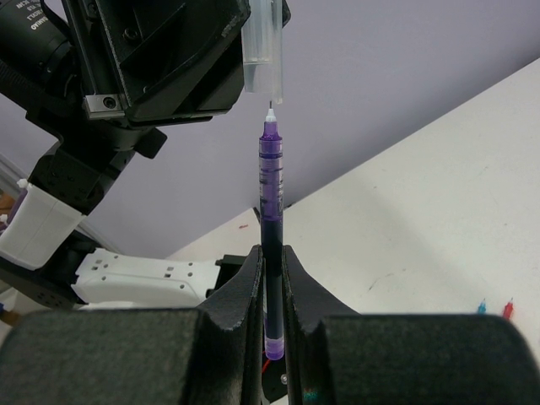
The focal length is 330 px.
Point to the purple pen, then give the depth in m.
270,194, 0.13 metres
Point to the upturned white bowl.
There isn't an upturned white bowl in this view.
